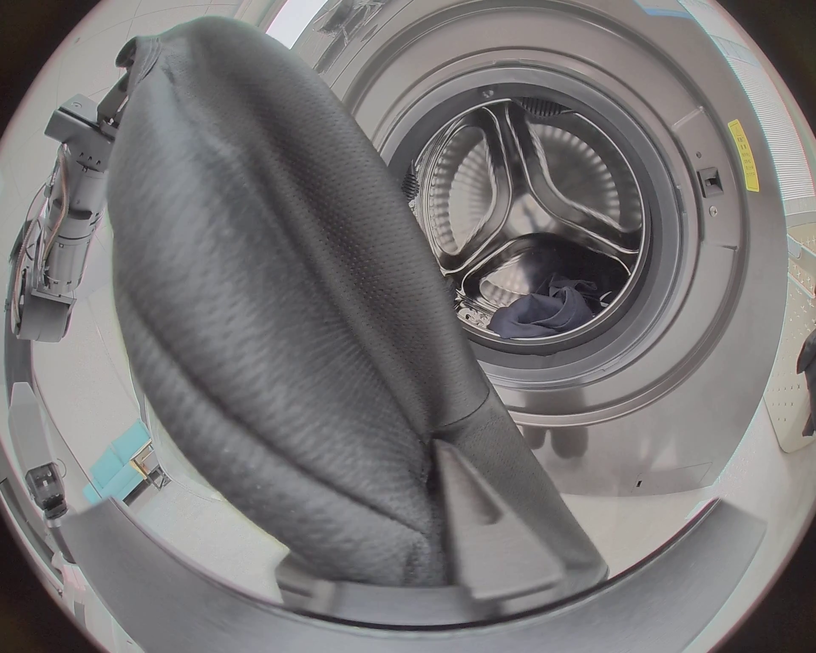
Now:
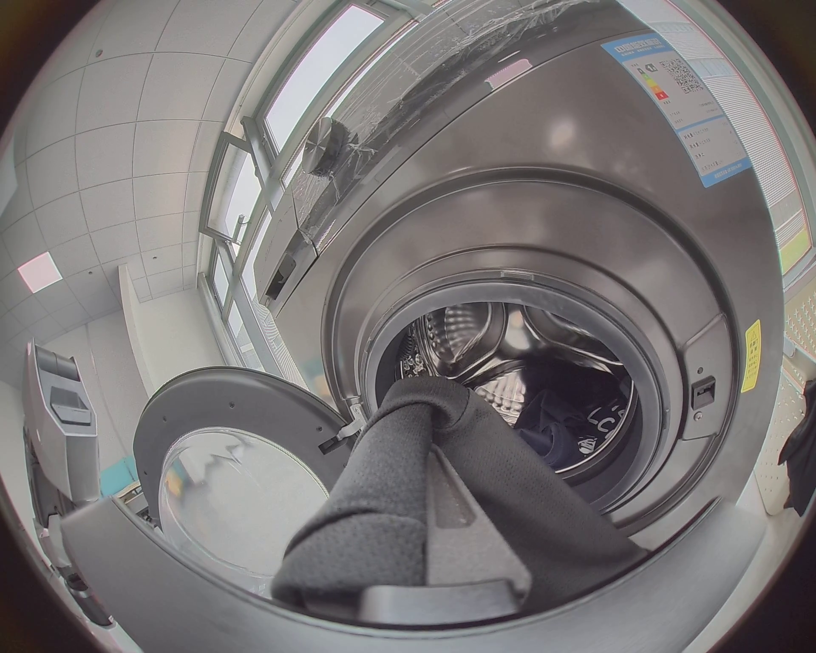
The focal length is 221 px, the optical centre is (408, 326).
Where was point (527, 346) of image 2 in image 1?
[531, 227]
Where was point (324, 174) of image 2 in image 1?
[333, 29]
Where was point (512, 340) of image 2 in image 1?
[517, 221]
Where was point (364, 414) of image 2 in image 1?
hidden
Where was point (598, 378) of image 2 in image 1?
[607, 267]
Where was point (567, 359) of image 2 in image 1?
[574, 241]
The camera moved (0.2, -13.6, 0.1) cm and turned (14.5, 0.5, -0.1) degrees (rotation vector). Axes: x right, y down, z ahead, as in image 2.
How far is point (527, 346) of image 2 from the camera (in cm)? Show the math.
In image 1: (531, 227)
Lens distortion: too large to triangulate
Depth ≈ 41.5 cm
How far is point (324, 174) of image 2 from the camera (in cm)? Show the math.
In image 1: (333, 29)
Lens distortion: too large to triangulate
Depth ≈ 17.7 cm
